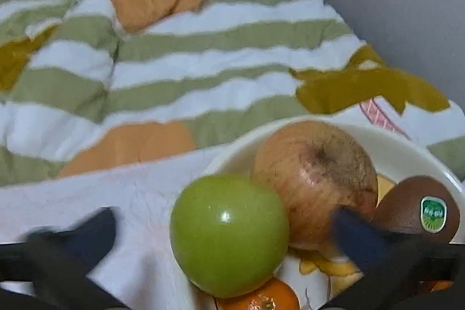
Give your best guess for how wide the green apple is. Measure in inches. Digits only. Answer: 2.0
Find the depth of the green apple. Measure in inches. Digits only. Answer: 5.7
